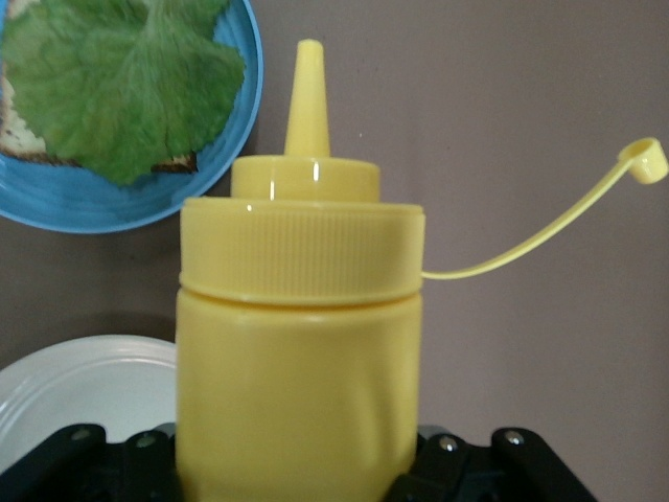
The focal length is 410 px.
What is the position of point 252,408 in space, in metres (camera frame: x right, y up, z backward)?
(-0.017, -0.031, -0.080)

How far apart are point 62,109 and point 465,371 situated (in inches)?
12.08

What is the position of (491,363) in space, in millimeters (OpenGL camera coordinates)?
(114, -82, -298)

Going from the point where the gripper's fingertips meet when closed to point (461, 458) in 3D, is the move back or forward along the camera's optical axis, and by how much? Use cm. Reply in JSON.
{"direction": "back", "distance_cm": 6.1}

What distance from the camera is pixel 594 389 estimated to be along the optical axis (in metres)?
0.313

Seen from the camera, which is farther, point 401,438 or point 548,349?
point 548,349

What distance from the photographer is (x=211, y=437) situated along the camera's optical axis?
0.085 m

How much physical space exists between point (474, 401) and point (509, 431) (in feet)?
0.685

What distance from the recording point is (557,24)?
0.996ft

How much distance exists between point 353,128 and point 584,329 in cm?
23.4

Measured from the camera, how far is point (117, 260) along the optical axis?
25.5 centimetres

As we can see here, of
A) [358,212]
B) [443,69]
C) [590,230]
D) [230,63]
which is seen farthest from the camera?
[590,230]

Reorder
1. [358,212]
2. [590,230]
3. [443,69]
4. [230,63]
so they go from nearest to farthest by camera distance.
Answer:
1. [358,212]
2. [230,63]
3. [443,69]
4. [590,230]

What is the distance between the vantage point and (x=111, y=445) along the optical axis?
10.9 centimetres

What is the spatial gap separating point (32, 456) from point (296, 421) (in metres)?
0.065

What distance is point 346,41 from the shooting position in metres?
0.277

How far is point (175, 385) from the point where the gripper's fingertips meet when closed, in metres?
0.128

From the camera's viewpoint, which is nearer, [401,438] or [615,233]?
[401,438]

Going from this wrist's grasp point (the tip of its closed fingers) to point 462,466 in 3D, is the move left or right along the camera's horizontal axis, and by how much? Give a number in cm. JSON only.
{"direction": "right", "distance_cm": 4.2}

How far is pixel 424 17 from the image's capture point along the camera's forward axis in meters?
0.286

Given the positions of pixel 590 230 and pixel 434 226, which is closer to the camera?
pixel 434 226

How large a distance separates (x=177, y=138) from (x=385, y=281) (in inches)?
7.62

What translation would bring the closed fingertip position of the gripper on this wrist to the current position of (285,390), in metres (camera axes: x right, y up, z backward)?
(0.001, 0.032, 0.084)

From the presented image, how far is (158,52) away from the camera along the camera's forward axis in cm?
22.3

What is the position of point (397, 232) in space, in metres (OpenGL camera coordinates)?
(0.013, 0.004, -0.088)

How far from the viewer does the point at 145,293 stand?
0.257 m

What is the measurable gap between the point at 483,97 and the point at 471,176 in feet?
0.192
